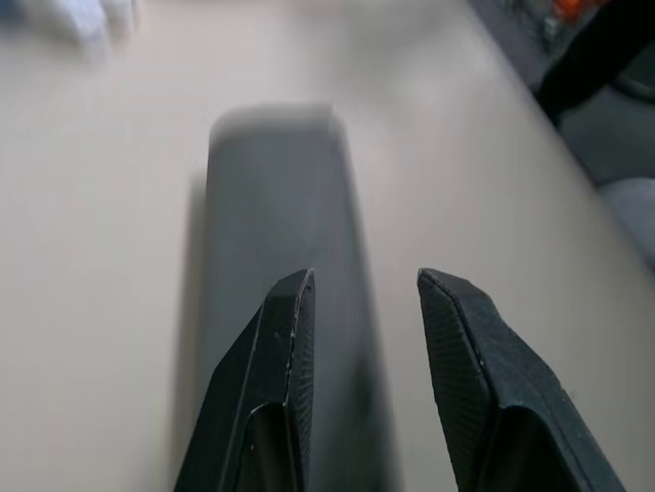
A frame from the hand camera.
Which is nearer to the camera, would you say: pixel 129,24 or pixel 438,388?

Pixel 438,388.

Which sits in front relative to the camera, pixel 301,301 or pixel 436,42?

Pixel 301,301.

What depth does the camera see pixel 391,83 at? In centimeters, please.

About 21.4 cm.

depth of pixel 474,18
In centimeters, please.

About 24.9 cm.

Work out how far pixel 84,64 is from the camera's viewpoint. In centimeters, please.

About 21.6 cm.

